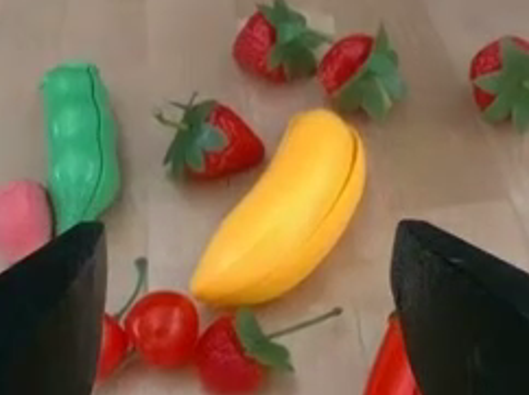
Suppose the strawberry near (521, 84) stays put and the green pea pod near (84, 162) gets nudged away from it. Seen from the camera, does the green pea pod near (84, 162) slide right or left?
Answer:
left
Printed on a clear overhead transparency and flipped over, which side of the green pea pod near (84, 162) would the yellow banana near (278, 234) show up on, right or left?
Answer:
left
Which of the yellow banana near (278, 234) or the green pea pod near (84, 162) would a wiper moving upward from the image's bottom border reach sooner?
Answer:
the yellow banana
Using screen coordinates where y increases downward, is the dy needed to move a cursor from the strawberry near (521, 84) to the green pea pod near (84, 162) negative or positive?
Answer:
positive
